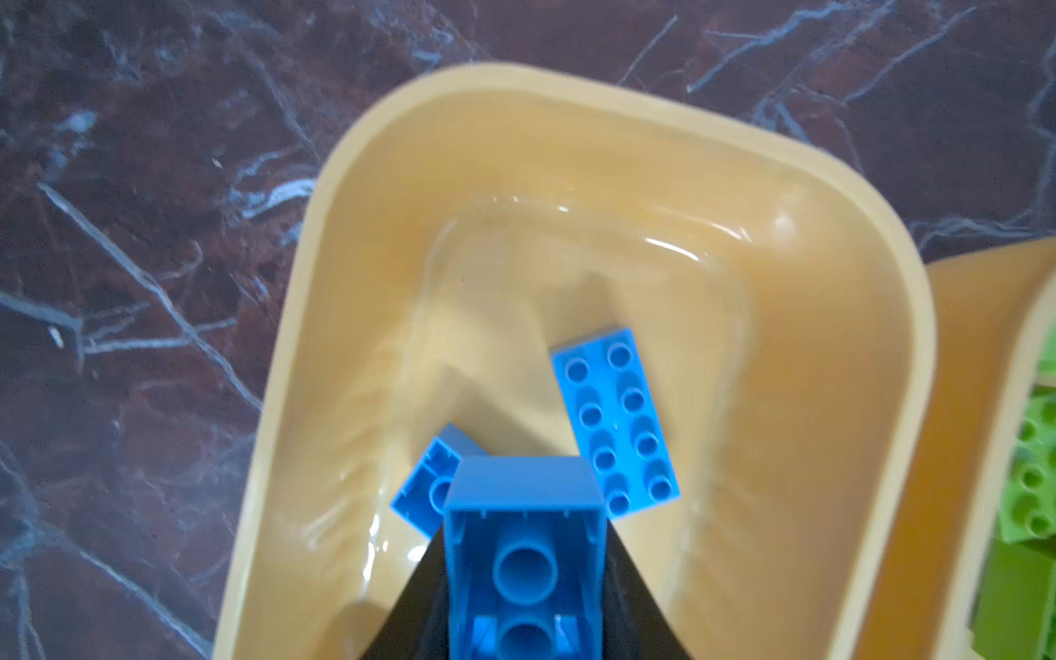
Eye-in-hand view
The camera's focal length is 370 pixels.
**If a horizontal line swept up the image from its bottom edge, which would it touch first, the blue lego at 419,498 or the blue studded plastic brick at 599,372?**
The blue lego.

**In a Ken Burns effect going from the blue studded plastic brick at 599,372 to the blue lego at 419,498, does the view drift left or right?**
Left.

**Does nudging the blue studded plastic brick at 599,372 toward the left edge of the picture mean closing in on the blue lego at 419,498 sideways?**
Yes.

